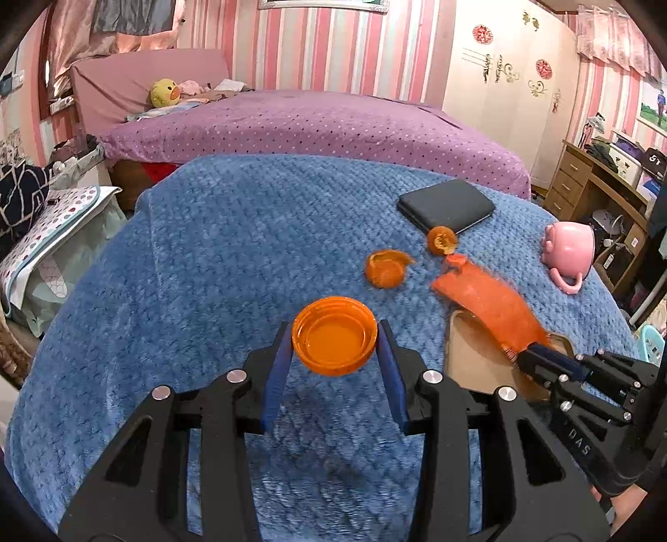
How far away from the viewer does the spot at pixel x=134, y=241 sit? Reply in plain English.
It's roughly 21.6 cm from the lens.
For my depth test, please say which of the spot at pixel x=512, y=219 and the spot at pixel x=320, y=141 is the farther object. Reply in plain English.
It would be the spot at pixel x=320, y=141.
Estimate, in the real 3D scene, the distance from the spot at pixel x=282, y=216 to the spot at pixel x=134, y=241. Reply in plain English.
It comes to 17.1 cm.
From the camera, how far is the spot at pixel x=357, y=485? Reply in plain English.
It's roughly 9.7 cm from the lens.
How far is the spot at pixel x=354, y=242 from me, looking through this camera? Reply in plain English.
I'd say 25.3 cm.
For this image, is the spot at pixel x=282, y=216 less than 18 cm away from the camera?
No
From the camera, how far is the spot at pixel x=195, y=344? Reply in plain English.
It's 15.4 cm away.
